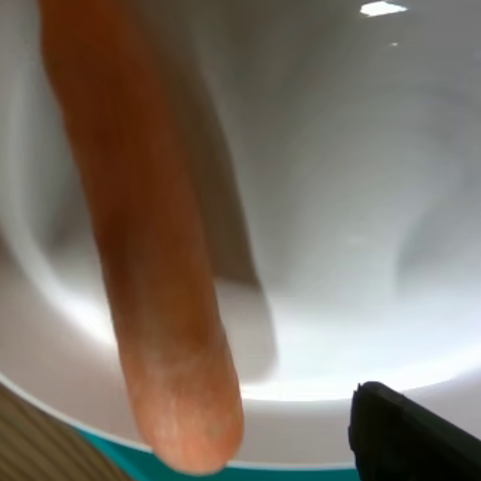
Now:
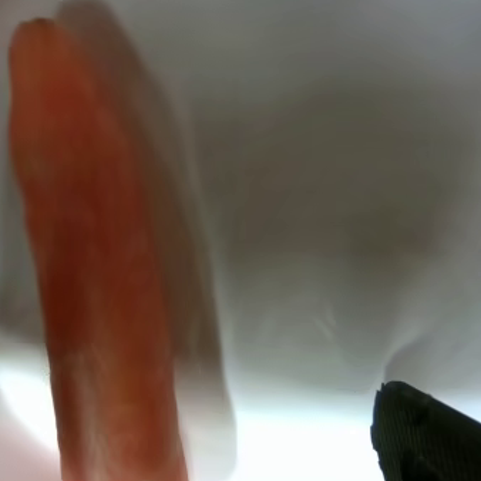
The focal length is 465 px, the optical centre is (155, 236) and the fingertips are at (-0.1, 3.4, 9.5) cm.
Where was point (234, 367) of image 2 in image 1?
[269, 277]
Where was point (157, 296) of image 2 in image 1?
[196, 206]
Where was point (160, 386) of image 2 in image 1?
[202, 299]
